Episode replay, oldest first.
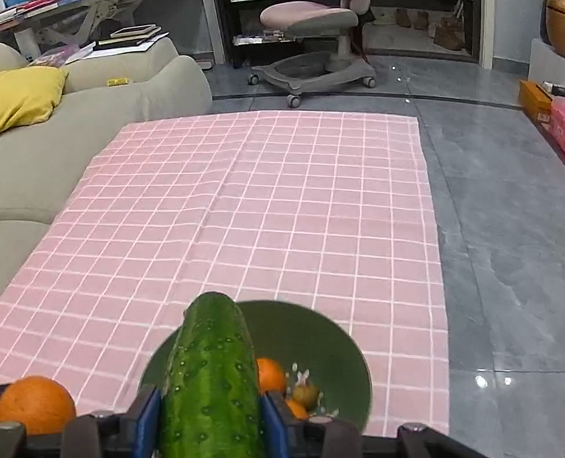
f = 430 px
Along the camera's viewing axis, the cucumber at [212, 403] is 11.5 cm out.
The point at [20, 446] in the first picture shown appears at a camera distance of 6.9 cm.
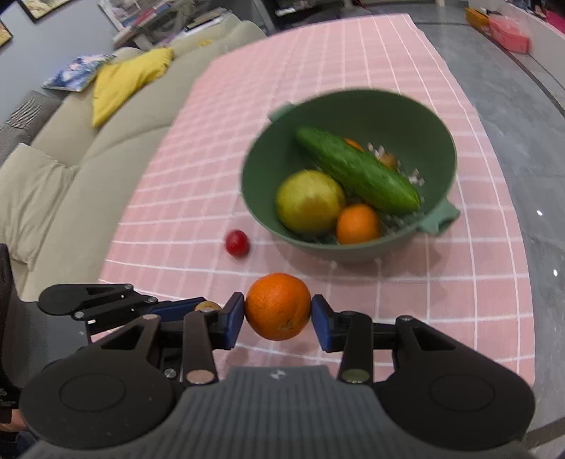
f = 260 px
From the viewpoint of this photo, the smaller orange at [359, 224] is 21.4 cm away.
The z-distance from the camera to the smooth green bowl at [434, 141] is 20.3 cm.
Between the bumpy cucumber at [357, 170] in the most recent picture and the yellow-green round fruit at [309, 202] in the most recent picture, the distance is 5.0 cm.
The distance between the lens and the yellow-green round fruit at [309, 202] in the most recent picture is 22.9 cm.
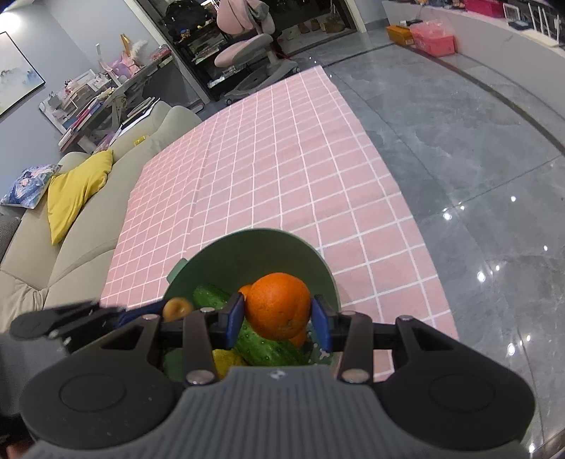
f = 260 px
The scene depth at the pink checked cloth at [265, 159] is 46.9 cm.
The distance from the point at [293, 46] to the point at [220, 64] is 134.8 cm.
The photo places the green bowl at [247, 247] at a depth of 26.7 cm.
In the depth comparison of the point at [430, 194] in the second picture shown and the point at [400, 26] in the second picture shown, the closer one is the point at [430, 194] in the second picture shown.
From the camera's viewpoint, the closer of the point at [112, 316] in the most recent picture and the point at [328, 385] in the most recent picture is the point at [328, 385] in the most recent picture.
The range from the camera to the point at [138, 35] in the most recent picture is 165.9 cm.
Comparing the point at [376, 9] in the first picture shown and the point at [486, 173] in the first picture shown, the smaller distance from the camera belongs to the point at [486, 173] in the first picture shown.
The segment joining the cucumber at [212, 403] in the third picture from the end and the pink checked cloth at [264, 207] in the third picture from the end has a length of 55.5 cm.
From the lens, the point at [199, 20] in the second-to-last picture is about 106.3 cm away.
